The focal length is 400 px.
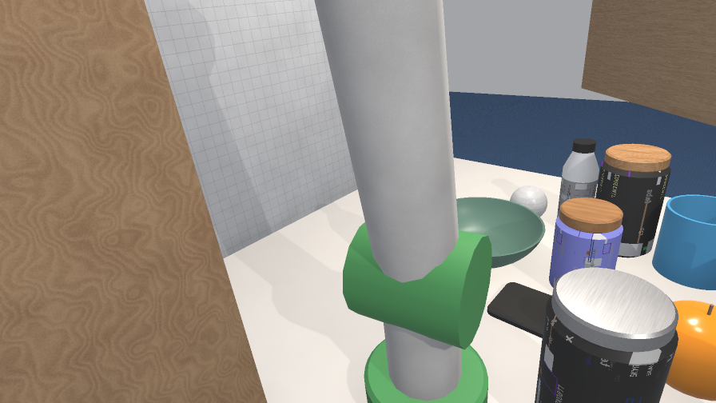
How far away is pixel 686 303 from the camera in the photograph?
1.161ft

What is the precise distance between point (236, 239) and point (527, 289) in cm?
47.1

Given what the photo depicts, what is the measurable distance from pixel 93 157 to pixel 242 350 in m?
0.192

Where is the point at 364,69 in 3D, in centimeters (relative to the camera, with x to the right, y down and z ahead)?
(0.3, -6.7, 20.1)

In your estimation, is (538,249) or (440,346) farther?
(538,249)

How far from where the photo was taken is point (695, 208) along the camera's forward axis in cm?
50.4

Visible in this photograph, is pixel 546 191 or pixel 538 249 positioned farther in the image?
pixel 546 191

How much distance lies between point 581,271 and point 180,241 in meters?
0.297

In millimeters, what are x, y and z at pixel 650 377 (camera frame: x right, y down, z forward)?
(190, 114, 258)

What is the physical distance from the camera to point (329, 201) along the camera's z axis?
0.836 metres

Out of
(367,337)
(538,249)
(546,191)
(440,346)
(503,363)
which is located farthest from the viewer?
(546,191)

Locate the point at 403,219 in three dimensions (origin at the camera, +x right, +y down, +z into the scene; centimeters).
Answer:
(2.9, 1.1, 25.2)

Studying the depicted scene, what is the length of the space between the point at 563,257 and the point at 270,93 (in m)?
0.508

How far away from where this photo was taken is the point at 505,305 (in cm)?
47.0

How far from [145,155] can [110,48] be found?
6.0cm

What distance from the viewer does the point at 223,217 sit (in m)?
0.668

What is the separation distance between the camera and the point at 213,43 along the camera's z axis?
58.9 centimetres

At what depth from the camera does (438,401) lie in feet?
1.110

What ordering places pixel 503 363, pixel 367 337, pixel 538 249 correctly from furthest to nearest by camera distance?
pixel 538 249
pixel 367 337
pixel 503 363

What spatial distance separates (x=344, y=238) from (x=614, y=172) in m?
0.396

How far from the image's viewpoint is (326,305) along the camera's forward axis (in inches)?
20.43

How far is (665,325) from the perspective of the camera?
0.253 metres

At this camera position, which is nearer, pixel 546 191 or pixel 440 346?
pixel 440 346
